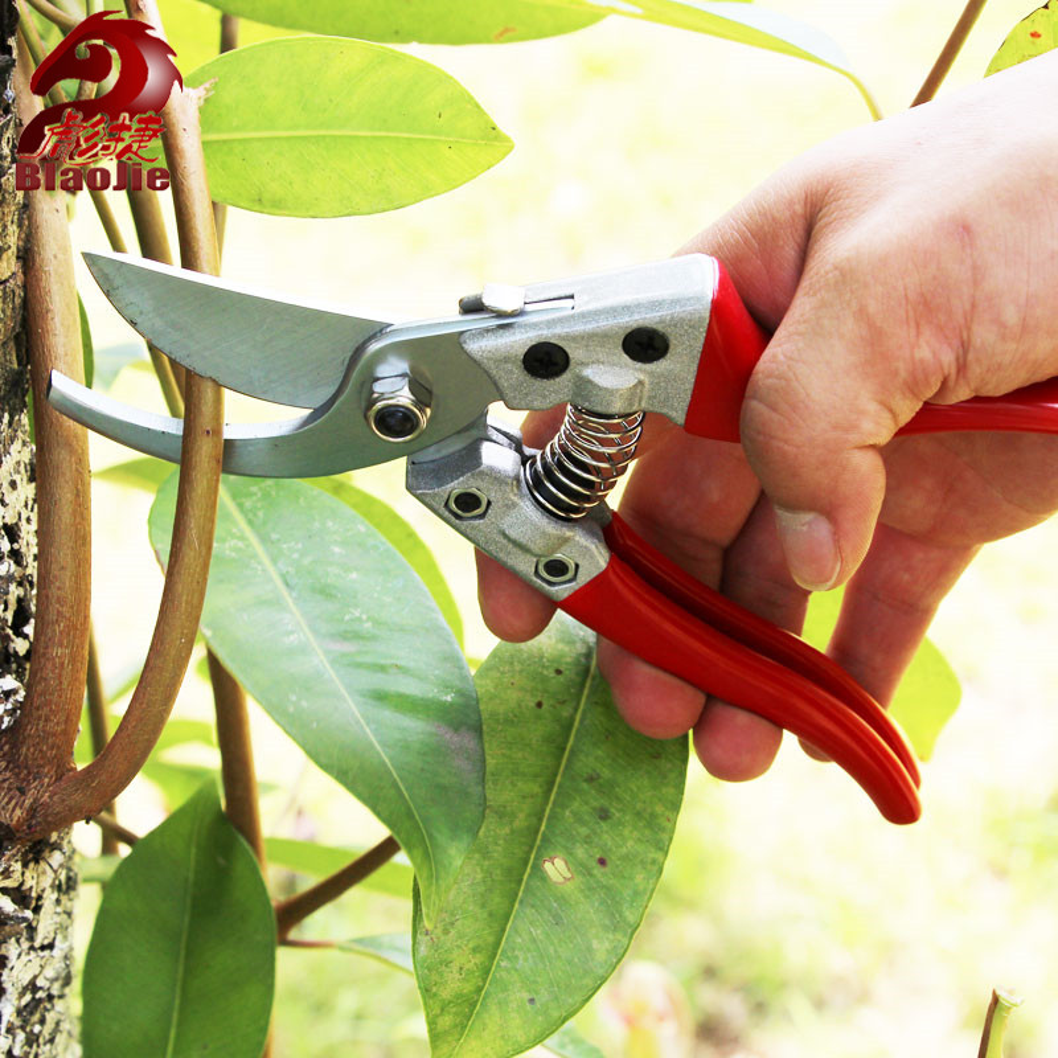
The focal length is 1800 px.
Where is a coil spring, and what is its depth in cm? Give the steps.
Location: (582, 462)
Opposite edges: (540, 504), (640, 411)
Apparent size = √((640 - 540)² + (504 - 411)²) = 137 px
Real size ≈ 2.7 cm
Distance from the camera = focal length · real size / apparent size = 1800 · 2.7 / 137 = 35.5 cm
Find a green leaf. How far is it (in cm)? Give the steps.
Location: (344, 661)
Opposite edges: (225, 479), (467, 848)
Apparent size = √((467 - 225)² + (848 - 479)²) = 441 px
Real size ≈ 8.9 cm
Distance from the camera = focal length · real size / apparent size = 1800 · 8.9 / 441 = 36.3 cm
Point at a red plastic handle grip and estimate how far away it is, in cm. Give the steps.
Location: (742, 680)
Opposite edges: (586, 585), (917, 791)
Apparent size = √((917 - 586)² + (791 - 585)²) = 390 px
Real size ≈ 8.5 cm
Distance from the camera = focal length · real size / apparent size = 1800 · 8.5 / 390 = 39.2 cm
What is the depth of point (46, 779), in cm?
33.0
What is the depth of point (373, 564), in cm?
37.7
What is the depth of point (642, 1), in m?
0.380
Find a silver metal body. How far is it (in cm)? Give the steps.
Location: (430, 392)
Opposite edges: (54, 376), (684, 407)
Apparent size = √((684 - 54)² + (407 - 376)²) = 631 px
Real size ≈ 12.1 cm
Distance from the camera = focal length · real size / apparent size = 1800 · 12.1 / 631 = 34.5 cm
